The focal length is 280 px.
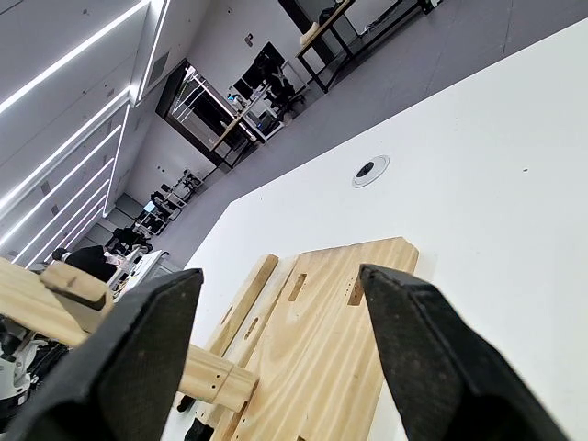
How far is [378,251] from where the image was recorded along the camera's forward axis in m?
0.241

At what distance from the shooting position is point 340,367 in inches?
7.70

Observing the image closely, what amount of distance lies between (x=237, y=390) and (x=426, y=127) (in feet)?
1.187

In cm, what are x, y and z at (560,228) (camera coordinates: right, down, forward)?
(16.7, -1.1, 17.0)

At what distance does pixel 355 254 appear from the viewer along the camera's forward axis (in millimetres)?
262

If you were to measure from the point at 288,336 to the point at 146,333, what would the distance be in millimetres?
206

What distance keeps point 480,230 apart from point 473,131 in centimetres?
12.8

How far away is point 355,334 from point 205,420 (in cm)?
18.5

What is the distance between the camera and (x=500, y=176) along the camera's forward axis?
22.4 centimetres

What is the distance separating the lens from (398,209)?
0.295 metres

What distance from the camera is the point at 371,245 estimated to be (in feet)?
0.827

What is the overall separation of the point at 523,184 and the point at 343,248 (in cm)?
14.8

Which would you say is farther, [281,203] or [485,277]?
[281,203]

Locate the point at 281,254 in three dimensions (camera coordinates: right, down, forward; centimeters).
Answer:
(-1.1, 1.5, 43.8)

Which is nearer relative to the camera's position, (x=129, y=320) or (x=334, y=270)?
(x=129, y=320)

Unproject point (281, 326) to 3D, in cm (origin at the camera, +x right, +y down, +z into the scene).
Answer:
(-0.7, 8.0, 27.6)

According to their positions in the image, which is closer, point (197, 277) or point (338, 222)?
point (197, 277)

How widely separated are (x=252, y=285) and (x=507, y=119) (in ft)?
1.087

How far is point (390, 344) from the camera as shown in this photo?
0.081 metres

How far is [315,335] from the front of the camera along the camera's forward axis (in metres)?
0.233

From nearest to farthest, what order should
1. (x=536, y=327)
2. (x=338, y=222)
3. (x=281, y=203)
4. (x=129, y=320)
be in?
(x=129, y=320) < (x=536, y=327) < (x=338, y=222) < (x=281, y=203)

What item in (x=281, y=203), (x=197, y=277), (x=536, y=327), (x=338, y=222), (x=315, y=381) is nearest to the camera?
(x=197, y=277)

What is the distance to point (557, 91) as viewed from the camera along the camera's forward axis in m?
0.229
